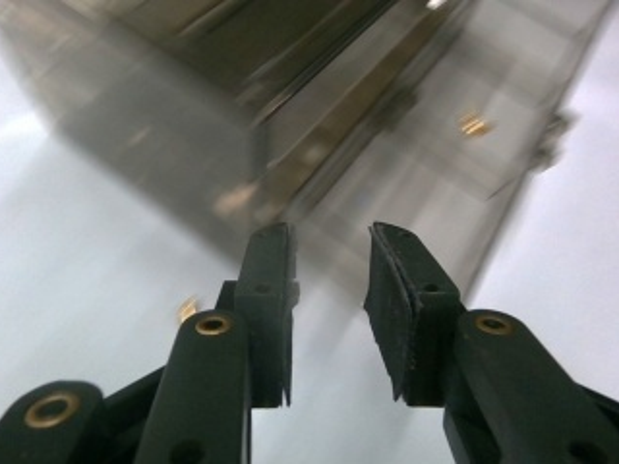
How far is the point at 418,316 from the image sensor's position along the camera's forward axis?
74 mm

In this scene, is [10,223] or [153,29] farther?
[10,223]

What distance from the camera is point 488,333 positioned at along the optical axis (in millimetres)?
69

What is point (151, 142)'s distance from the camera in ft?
0.484

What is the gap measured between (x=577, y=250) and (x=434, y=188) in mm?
80

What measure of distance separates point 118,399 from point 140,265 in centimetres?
12.8

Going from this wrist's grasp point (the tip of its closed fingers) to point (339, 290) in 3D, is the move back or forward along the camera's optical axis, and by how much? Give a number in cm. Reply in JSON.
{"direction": "forward", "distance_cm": 7.7}

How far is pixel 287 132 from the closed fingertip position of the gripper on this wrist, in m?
0.040

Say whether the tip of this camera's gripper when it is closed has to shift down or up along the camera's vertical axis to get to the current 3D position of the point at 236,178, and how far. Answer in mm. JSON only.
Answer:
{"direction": "up", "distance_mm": 24}

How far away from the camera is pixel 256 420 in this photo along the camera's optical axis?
0.527 ft

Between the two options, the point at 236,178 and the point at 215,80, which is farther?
the point at 236,178

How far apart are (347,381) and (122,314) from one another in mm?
97

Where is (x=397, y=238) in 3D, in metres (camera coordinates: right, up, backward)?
(0.020, -0.002, -0.096)

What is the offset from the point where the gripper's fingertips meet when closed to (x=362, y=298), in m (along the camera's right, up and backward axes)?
(0.019, -0.023, -0.077)

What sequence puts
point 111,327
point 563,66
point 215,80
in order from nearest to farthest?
point 215,80 < point 111,327 < point 563,66

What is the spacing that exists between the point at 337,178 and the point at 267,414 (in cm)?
11.5

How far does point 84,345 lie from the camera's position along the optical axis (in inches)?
6.40

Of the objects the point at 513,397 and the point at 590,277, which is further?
the point at 590,277

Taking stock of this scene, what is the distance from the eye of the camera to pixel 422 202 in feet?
0.719

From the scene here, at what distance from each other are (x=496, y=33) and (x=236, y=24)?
0.241m

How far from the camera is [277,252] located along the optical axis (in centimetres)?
9.1

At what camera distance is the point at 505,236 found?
0.219m

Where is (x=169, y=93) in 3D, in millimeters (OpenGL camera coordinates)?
(-40, 39, -118)

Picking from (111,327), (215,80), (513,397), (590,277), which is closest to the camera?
(513,397)

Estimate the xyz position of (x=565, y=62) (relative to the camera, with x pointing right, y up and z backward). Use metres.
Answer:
(0.173, 0.115, -0.291)

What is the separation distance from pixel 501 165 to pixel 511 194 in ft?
0.060

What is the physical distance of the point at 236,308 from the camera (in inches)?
2.98
